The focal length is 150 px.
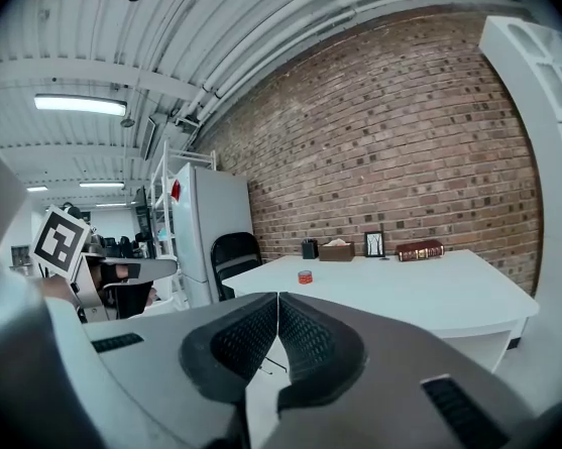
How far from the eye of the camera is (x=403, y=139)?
606 millimetres

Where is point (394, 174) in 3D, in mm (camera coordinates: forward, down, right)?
(670, -268, 604)

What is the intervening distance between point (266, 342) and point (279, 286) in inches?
22.22

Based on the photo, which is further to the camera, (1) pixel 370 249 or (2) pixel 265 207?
(2) pixel 265 207

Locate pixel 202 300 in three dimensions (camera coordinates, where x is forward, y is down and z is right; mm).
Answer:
(901, 509, -529)

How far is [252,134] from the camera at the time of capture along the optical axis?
129.0 centimetres

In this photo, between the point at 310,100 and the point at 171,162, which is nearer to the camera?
the point at 310,100

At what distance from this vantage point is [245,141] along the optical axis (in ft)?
4.45

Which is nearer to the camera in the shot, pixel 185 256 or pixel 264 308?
pixel 264 308

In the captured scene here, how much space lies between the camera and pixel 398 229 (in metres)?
0.69

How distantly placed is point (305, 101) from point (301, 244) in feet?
3.44

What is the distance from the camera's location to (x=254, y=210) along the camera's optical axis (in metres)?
1.36

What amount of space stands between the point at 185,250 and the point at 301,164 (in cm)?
104.5

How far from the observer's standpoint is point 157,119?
1471mm

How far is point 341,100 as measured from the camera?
76.6 centimetres

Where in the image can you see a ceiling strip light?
(81, 104)

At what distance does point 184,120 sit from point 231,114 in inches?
26.01

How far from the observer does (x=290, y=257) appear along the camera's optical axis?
111.1cm
